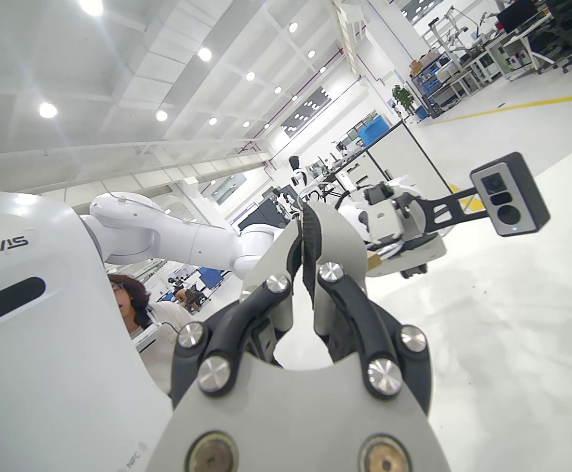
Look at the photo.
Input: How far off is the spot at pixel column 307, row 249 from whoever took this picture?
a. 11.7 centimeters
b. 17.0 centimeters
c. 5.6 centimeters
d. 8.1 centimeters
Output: a.
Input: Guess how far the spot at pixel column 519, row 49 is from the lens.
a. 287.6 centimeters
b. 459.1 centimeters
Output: a.
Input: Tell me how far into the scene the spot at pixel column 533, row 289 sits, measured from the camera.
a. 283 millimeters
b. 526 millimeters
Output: a.
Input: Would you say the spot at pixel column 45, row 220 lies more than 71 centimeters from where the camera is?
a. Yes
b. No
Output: b.
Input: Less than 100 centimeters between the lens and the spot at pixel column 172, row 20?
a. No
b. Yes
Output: a.
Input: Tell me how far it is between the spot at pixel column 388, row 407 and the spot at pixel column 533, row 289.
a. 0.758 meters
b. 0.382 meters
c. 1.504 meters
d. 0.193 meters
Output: b.
